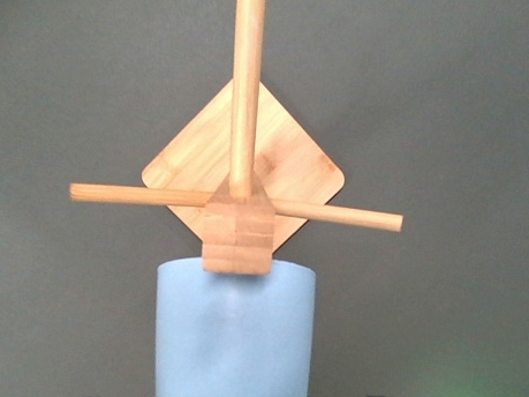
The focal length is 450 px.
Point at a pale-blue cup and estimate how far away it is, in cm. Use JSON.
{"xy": [234, 334], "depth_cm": 17.4}
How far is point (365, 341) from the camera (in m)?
0.530
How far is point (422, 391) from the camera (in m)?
0.548
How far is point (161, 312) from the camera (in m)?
0.195
